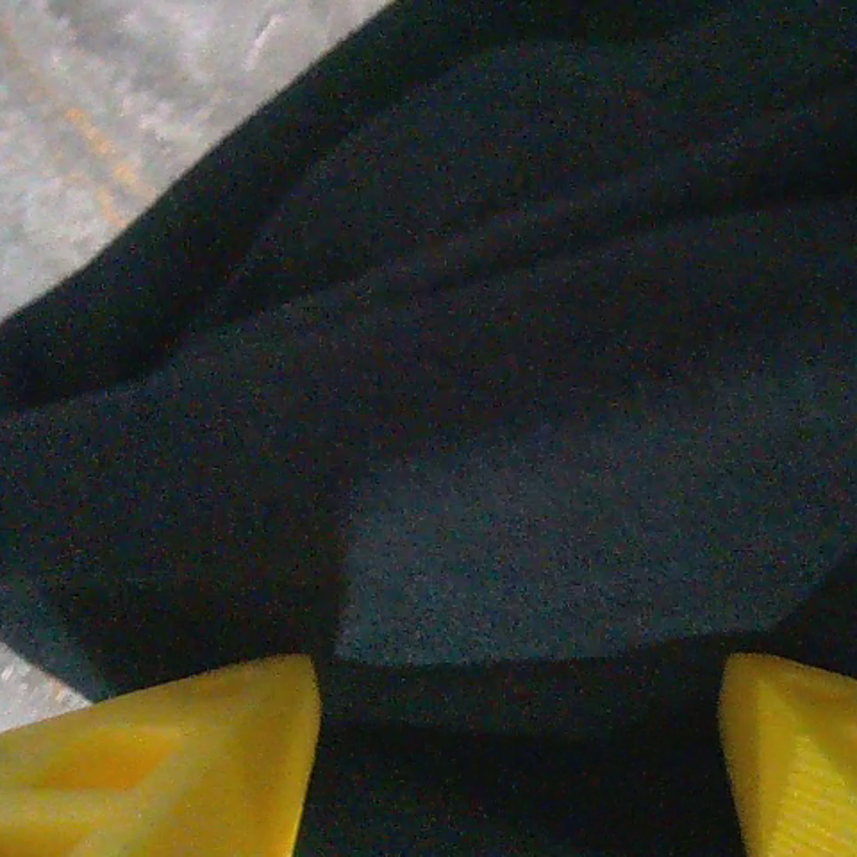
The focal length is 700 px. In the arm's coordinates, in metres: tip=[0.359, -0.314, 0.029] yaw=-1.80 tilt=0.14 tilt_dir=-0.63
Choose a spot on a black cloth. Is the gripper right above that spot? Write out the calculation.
Black cloth: at (579, 356)
Where the gripper would land: (516, 693)
Gap right in the image: about 0.007 m
Gap up in the image: about 0.046 m
Image right, in the arm's axes = (cos(yaw), sin(yaw)) = (cos(-1.80), sin(-1.80)) = (-0.227, -0.974)
Image up, in the arm's axes = (-sin(yaw), cos(yaw)) = (0.974, -0.227)
Move = gap right * image right + gap up * image up = 0.007 * (-0.227, -0.974) + 0.046 * (0.974, -0.227) = (0.043, -0.017) m
Goal = tip + move = (0.359, -0.314) + (0.043, -0.017) = (0.402, -0.331) m
Length of the move = sqrt(0.043^2 + (-0.017)^2) = 0.046 m
Lined up (within 0.02 m)? 0.046 >= 0.02, so no
